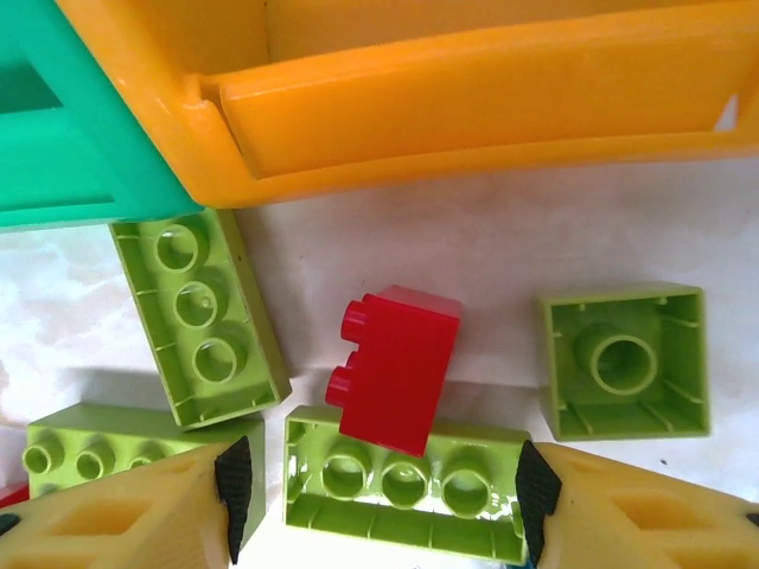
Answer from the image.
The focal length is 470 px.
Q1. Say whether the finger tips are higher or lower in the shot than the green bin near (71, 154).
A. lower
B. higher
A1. A.

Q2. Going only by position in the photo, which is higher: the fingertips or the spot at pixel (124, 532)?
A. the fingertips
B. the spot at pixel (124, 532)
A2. A.

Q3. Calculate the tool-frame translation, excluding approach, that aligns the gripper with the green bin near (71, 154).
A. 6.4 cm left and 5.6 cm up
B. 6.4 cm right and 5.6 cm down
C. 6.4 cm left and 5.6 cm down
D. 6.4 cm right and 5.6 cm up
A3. A.

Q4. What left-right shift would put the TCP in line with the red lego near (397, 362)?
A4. 0.3 cm right

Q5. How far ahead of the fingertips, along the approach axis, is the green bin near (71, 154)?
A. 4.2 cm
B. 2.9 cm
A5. B.

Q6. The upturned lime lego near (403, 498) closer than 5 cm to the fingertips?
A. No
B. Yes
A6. B.

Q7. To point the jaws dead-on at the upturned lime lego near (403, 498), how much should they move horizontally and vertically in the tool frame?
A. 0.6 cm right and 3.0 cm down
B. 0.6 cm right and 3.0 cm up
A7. A.

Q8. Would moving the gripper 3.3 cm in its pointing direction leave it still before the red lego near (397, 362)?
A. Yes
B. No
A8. B.

